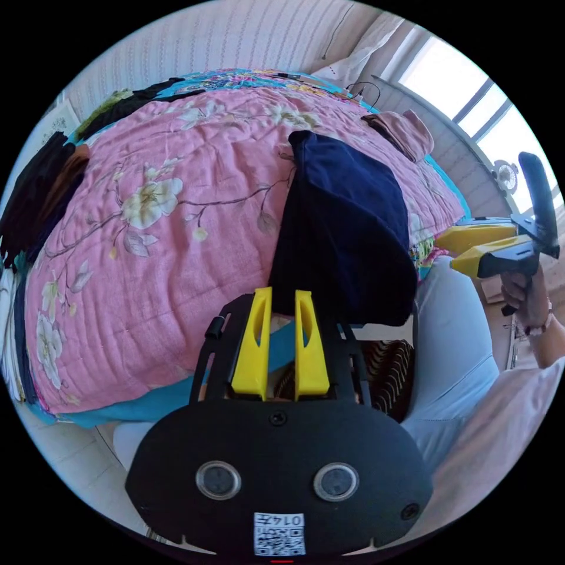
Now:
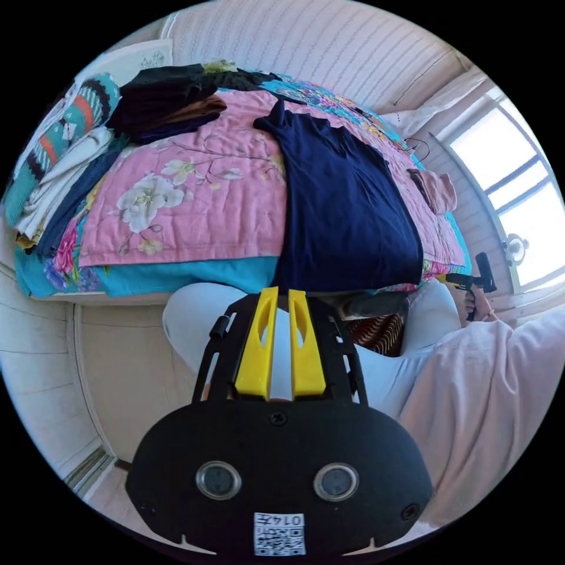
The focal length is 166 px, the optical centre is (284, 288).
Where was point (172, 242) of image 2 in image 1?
[81, 395]
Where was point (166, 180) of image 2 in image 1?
[47, 320]
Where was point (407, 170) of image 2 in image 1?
[362, 119]
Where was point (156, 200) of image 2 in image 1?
[51, 351]
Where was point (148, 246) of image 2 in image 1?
[72, 401]
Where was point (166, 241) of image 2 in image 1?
[77, 395]
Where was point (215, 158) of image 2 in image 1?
[69, 256]
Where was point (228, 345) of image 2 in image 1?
on the gripper
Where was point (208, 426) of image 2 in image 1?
on the gripper
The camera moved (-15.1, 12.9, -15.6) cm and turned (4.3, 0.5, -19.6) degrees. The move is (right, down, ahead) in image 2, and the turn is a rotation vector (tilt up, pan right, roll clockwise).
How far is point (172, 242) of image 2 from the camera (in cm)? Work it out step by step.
Same point in image 1: (81, 395)
Lens distortion: too large to triangulate
Estimated depth ≈ 23.1 cm
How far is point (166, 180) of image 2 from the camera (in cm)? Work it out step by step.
Same point in image 1: (47, 320)
Lens distortion: too large to triangulate
Estimated depth ≈ 22.7 cm
